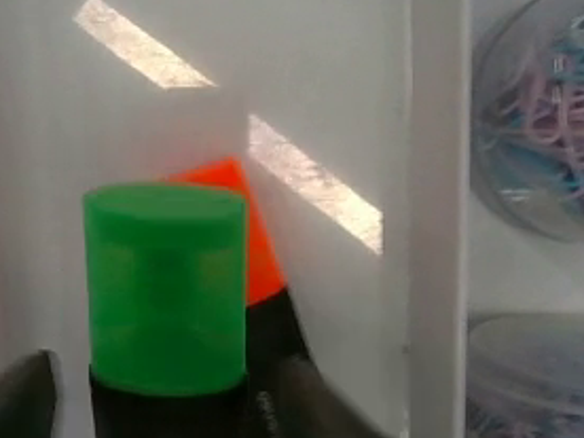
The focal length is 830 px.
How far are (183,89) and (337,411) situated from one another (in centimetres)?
10.4

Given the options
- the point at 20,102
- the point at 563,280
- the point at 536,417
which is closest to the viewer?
the point at 536,417

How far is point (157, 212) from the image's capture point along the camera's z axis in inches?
5.26

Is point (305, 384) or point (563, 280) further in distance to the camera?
point (563, 280)

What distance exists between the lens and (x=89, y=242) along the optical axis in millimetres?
137

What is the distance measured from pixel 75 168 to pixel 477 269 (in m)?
0.101

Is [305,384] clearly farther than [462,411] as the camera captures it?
No

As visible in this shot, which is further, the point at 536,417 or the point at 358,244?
the point at 358,244

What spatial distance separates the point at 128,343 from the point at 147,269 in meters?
0.014

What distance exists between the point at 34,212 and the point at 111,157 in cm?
2.3

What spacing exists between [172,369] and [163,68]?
0.276ft

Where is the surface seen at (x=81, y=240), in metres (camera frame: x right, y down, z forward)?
(-0.051, 0.005, 0.195)

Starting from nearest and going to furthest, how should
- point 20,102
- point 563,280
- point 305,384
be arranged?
point 305,384, point 20,102, point 563,280

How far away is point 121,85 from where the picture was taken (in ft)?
0.635

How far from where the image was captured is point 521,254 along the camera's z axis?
0.693 ft

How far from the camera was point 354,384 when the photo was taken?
20.7cm

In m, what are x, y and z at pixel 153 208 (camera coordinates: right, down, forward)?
(-0.023, -0.002, 0.136)

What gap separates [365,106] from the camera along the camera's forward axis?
0.660 feet

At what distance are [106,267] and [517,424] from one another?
0.302 ft

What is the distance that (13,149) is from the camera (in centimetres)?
19.2

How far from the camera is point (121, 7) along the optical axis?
7.59 inches

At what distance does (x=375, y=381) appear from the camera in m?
0.208

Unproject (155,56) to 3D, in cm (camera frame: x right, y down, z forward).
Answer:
(-3.2, -3.8, 19.4)
